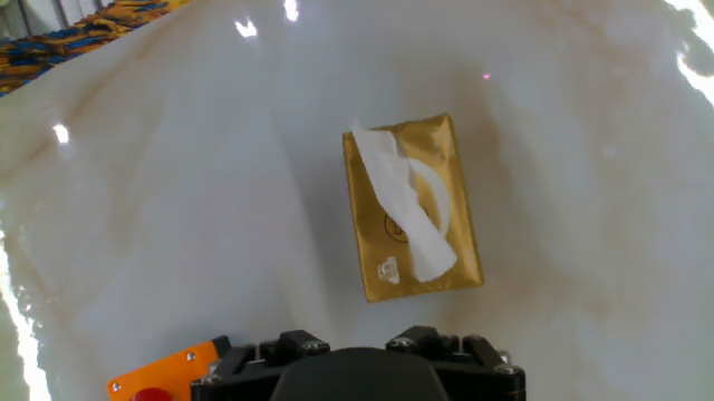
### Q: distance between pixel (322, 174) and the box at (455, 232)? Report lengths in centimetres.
13.8cm

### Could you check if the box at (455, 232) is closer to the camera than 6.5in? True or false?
false

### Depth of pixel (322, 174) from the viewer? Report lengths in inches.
17.7in

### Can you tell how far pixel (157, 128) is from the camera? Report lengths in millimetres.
474mm

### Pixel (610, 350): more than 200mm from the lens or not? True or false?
true

